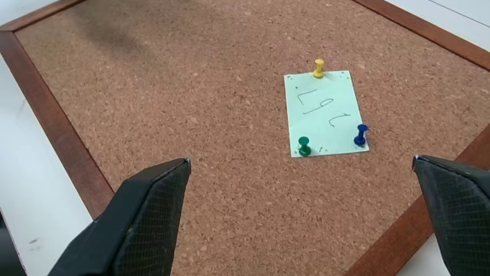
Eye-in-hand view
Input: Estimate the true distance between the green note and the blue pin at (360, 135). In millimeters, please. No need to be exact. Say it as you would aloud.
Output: thirty millimetres
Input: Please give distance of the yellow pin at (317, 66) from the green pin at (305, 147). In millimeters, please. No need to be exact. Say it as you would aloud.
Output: seventy-one millimetres
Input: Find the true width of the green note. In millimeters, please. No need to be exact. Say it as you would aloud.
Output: fifty millimetres
